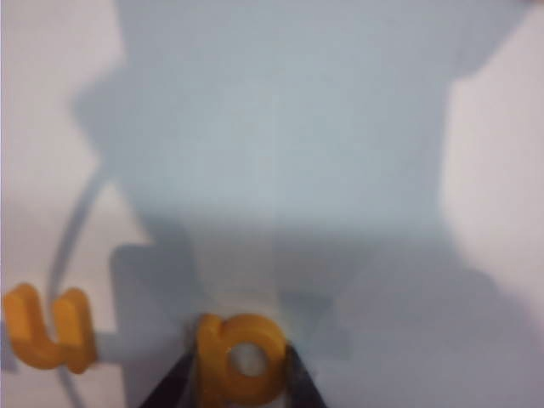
Operator: Of the point at (292, 147) and the point at (42, 308), which lies nearer to the camera? Reply in plain English.
Robot: The point at (292, 147) and the point at (42, 308) differ in depth, and the closer of them is the point at (292, 147).
Operator: Is the point at (504, 246) or the point at (89, 382) the nearer one? Reply in plain English.
Robot: Comparing the point at (504, 246) and the point at (89, 382), the smaller distance from the camera belongs to the point at (504, 246).
